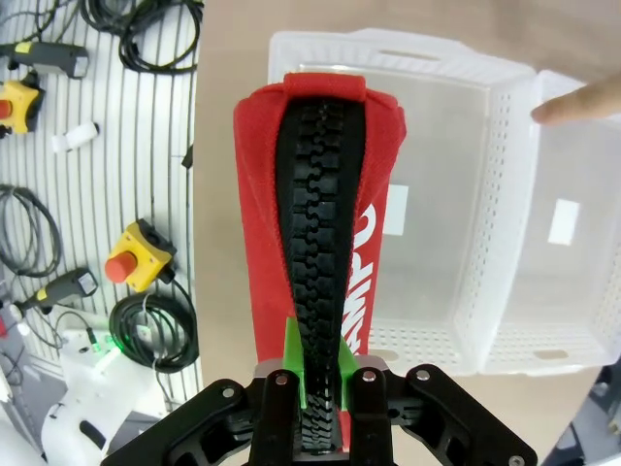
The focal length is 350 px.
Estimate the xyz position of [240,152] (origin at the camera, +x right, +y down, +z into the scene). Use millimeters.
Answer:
(-25, -29, 118)

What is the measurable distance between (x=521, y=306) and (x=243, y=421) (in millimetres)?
378

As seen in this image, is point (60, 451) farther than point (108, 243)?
No

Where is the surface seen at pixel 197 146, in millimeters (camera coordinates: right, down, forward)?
(-115, -92, 333)

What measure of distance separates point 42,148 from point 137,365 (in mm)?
428

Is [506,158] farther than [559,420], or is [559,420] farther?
[559,420]

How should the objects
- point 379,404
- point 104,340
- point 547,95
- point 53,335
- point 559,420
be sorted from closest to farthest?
point 379,404 < point 547,95 < point 559,420 < point 104,340 < point 53,335

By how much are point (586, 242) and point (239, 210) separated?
1.314 ft

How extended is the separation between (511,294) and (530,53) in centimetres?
26.5

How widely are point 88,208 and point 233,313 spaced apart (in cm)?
33.7

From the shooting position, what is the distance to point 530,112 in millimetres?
233

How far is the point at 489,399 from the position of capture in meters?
0.407

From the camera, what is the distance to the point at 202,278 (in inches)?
14.84

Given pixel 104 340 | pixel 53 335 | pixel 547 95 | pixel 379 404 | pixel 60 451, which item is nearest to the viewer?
pixel 379 404

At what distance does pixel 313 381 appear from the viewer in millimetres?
115

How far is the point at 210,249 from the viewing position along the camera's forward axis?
1.200 feet

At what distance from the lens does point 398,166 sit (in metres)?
0.325

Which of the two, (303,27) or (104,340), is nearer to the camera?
(303,27)

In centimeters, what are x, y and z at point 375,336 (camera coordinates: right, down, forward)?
(6.6, 10.3, 35.8)

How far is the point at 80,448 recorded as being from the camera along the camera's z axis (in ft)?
1.213

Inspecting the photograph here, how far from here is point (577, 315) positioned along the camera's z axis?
1.175 ft

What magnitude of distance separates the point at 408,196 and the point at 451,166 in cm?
5.2

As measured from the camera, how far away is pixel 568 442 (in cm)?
125.4
